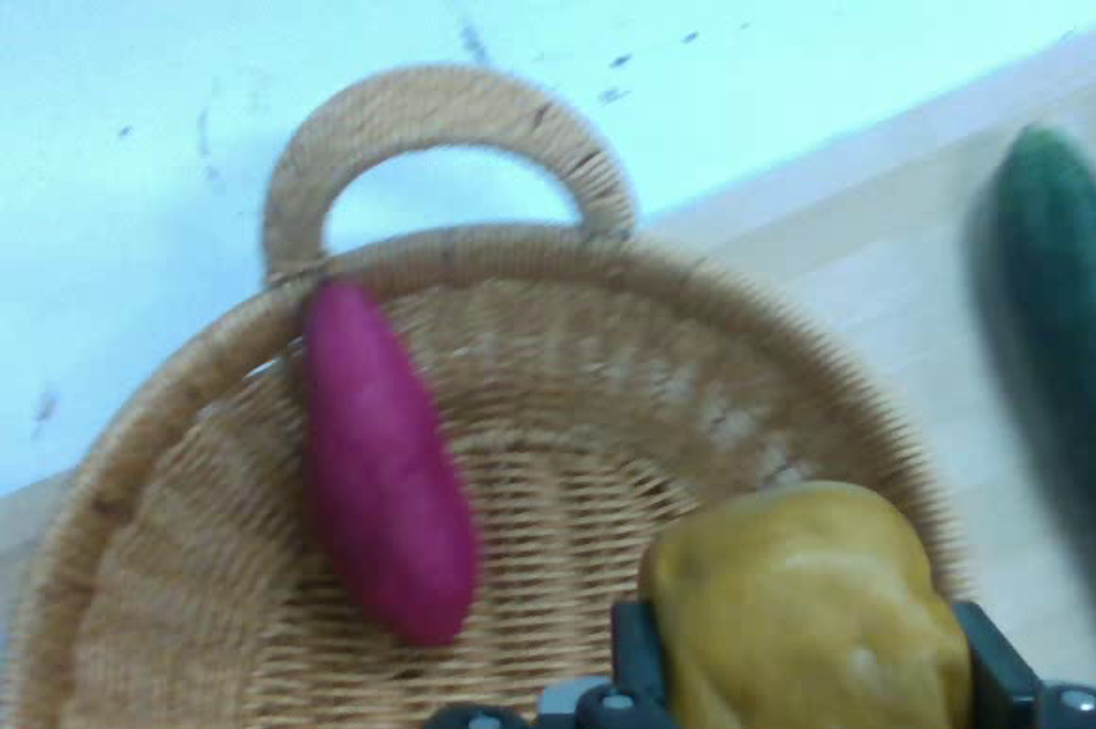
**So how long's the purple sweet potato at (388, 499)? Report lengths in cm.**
11.3

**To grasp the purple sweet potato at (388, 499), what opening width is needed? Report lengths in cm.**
4.3

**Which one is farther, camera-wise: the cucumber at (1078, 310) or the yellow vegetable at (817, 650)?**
cucumber

